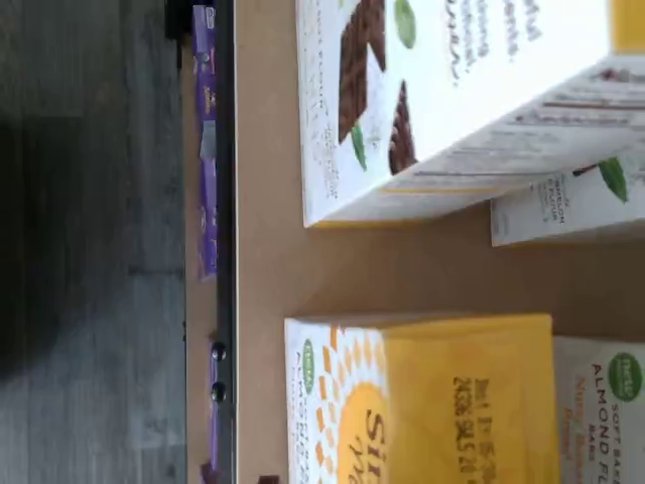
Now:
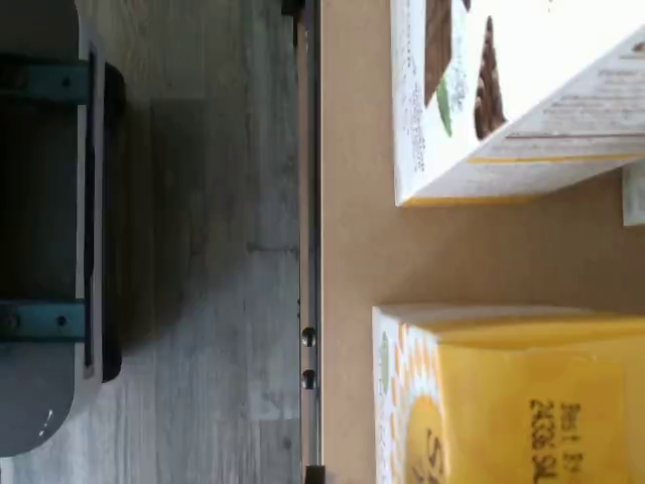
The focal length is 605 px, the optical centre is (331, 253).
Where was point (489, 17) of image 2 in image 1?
[403, 80]
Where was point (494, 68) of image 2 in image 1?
[407, 120]
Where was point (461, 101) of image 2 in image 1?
[375, 143]
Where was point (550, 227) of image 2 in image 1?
[434, 247]
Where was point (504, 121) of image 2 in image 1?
[415, 162]
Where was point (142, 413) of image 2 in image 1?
[12, 449]
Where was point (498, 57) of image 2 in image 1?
[411, 113]
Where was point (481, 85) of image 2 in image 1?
[395, 132]
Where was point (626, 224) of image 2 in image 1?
[494, 244]
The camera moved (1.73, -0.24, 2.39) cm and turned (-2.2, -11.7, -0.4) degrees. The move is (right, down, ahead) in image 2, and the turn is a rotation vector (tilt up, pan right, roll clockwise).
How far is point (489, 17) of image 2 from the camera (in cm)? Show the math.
Match in image 1: (403, 80)
Lens distortion: small
With the camera's turn undone = (403, 80) rotated by (2.2, 11.7, 0.4) degrees = (536, 47)
Shift in x = 536 - 489 = 47 px
Pixels from centre = 536 - 331 = 205 px
Depth = (focal length * move right - pixels from centre * move ahead) / shift = (605 * 1.73 - 205 * 2.39) / 47 = (1046.65 - 489.95) / 47 = 556.7 / 47 = 11.8 cm
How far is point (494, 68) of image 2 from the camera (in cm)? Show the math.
Match in image 1: (407, 120)
Lens distortion: small
With the camera's turn undone = (407, 120) rotated by (2.2, 11.7, 0.4) degrees = (540, 89)
Shift in x = 540 - 494 = 46 px
Pixels from centre = 540 - 331 = 209 px
Depth = (focal length * move right - pixels from centre * move ahead) / shift = (605 * 1.73 - 209 * 2.39) / 46 = (1046.65 - 499.51) / 46 = 547.14 / 46 = 11.9 cm
